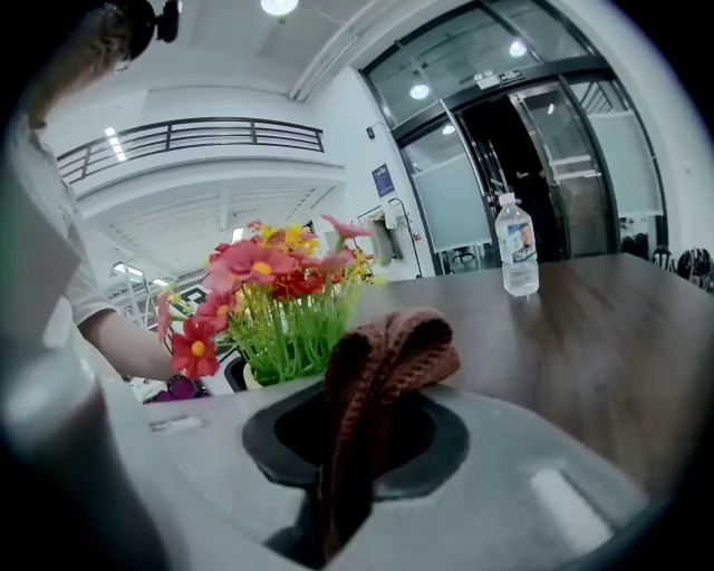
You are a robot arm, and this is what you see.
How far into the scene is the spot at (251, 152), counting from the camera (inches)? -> about 65.6 inches
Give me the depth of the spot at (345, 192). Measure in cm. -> about 280.1 centimetres
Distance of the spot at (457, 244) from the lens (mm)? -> about 2193 millimetres
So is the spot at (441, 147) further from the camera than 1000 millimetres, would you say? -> yes
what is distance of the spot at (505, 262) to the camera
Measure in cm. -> about 26.9 centimetres
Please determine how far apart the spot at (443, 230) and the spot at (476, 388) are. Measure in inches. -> about 101.9 inches
